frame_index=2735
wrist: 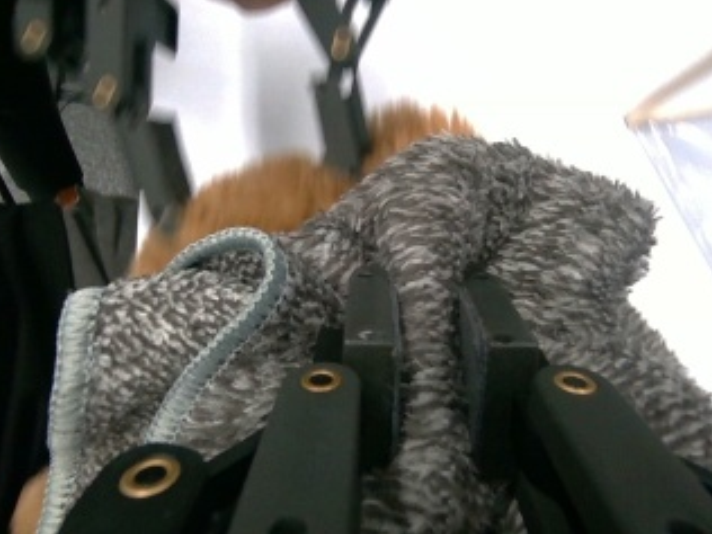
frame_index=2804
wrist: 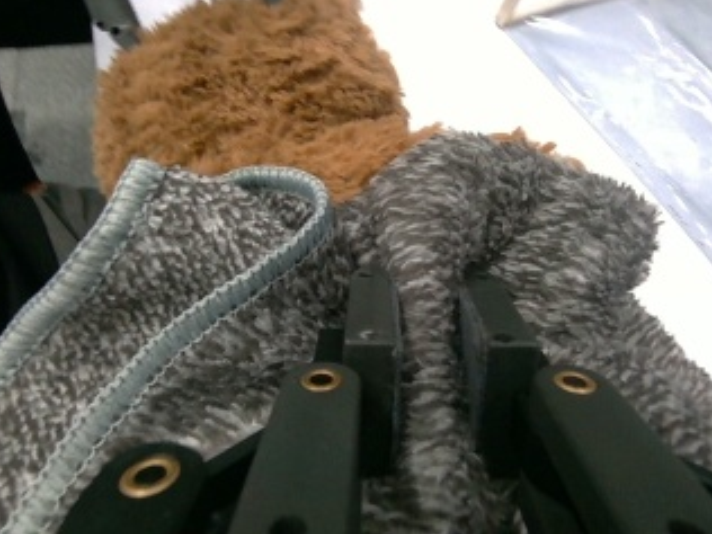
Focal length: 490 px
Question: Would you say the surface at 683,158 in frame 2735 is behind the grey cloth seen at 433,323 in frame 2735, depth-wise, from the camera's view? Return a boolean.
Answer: true

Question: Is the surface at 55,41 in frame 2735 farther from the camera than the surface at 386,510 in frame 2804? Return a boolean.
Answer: true

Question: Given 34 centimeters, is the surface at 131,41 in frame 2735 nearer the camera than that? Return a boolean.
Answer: true

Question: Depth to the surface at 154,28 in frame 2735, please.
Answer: 14.8 centimeters

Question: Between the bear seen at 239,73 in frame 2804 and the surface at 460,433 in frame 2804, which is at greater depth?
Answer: the bear seen at 239,73 in frame 2804

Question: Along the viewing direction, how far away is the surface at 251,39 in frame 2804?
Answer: 19.0 centimeters

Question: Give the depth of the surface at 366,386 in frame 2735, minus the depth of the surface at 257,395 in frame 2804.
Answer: -2.1 centimeters

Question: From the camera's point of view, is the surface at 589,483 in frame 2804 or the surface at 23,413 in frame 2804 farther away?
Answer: the surface at 23,413 in frame 2804

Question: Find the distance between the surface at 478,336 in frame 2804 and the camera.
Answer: 7.9 centimeters

